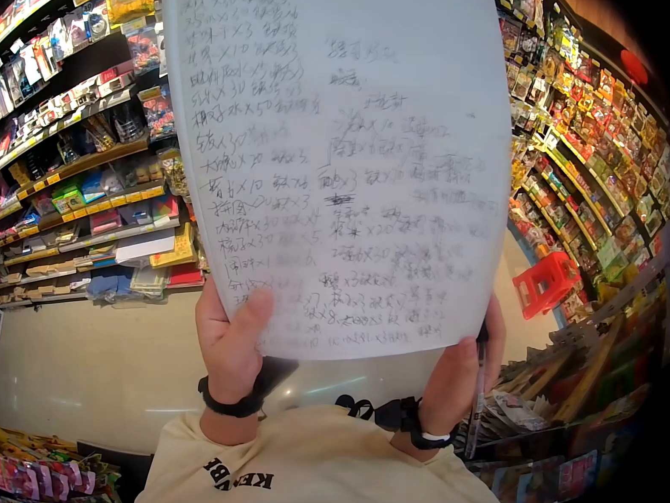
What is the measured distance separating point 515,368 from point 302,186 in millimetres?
1451

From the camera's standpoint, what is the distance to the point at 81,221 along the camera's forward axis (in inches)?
38.43

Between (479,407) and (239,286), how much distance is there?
0.677 feet

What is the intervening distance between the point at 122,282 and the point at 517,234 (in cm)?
361.3

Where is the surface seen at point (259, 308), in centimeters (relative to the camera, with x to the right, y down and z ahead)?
(-4.4, 3.4, 14.8)

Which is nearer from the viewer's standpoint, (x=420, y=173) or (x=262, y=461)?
(x=420, y=173)

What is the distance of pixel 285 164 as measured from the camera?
0.12 meters

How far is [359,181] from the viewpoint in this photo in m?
0.13

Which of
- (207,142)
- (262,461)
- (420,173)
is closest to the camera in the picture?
(207,142)

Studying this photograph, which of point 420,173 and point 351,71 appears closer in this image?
point 351,71

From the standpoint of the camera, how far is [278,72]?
0.10 m

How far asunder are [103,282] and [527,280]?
355.2 centimetres

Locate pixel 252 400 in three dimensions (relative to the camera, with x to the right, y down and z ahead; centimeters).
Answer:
(-7.5, 14.6, 21.4)

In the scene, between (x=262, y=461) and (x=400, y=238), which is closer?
(x=400, y=238)

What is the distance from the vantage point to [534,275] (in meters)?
1.97

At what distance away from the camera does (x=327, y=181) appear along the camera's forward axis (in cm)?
12.7

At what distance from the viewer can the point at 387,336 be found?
0.17 meters

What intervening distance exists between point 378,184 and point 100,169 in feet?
4.71

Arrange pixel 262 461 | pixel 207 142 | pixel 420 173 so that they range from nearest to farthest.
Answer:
pixel 207 142 → pixel 420 173 → pixel 262 461

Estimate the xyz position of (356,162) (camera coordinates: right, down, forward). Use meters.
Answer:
(0.012, -0.044, 0.126)

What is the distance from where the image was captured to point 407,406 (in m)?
0.25

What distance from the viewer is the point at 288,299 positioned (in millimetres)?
157

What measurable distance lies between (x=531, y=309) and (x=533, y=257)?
2.431 feet
